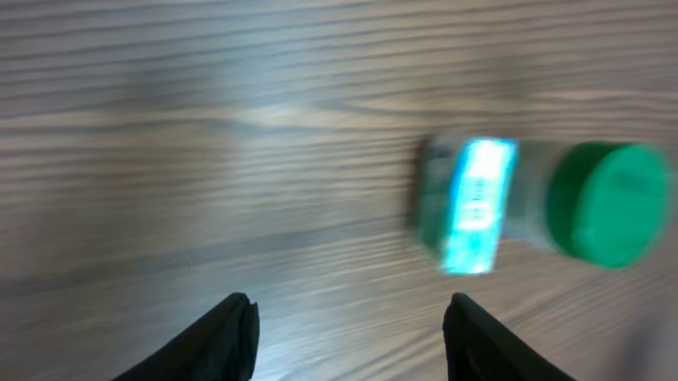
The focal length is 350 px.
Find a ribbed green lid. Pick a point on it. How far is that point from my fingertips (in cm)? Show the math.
Where the fingertips would meet: at (336, 313), depth: about 9.5 cm
Ribbed green lid: at (608, 195), depth: about 16.8 cm
Ahead = object depth - fingertip depth = 16.8 - 9.5 = 7.3 cm
Right of the fingertips: about 13.4 cm
Down from the fingertips: about -3.2 cm
Straight-line distance = sqrt(ahead^2 + right^2 + down^2) = sqrt(7.3^2 + 13.4^2 + (-3.2)^2) = 15.6 cm
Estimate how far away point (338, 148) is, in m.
0.204
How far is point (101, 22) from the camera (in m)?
0.154
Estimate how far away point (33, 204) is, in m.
0.156
